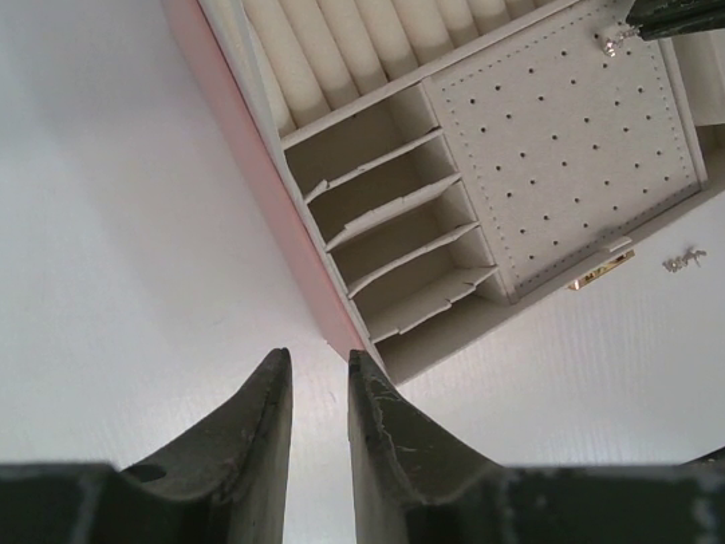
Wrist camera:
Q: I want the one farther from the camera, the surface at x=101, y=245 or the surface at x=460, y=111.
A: The surface at x=101, y=245
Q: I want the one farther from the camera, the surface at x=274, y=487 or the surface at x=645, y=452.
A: The surface at x=645, y=452
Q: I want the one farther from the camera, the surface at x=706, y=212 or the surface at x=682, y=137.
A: The surface at x=706, y=212
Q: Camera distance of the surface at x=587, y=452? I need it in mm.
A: 372 mm
